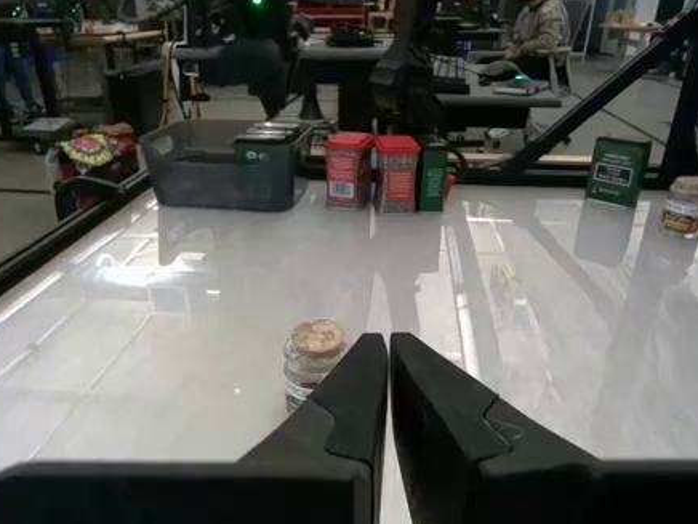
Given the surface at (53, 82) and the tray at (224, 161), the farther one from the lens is the surface at (53, 82).
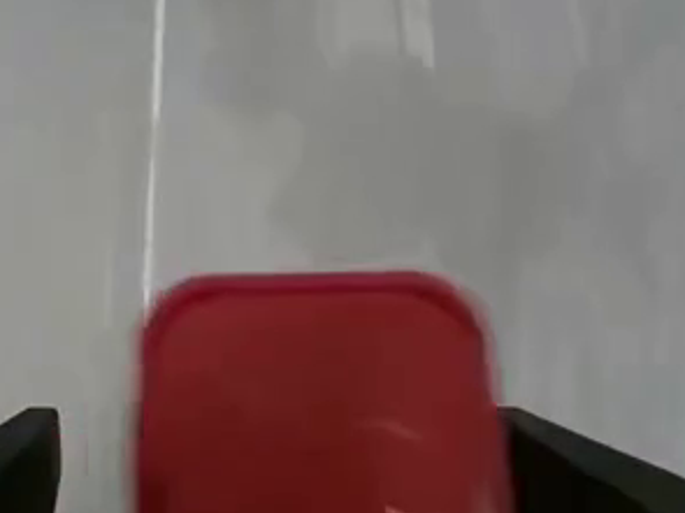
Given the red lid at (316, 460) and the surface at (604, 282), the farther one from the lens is the surface at (604, 282).
